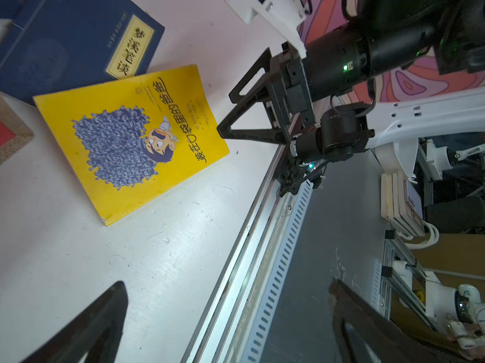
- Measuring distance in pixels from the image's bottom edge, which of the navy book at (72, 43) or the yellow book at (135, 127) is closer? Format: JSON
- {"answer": "the yellow book"}
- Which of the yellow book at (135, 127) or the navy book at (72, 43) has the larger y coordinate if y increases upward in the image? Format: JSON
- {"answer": "the navy book"}
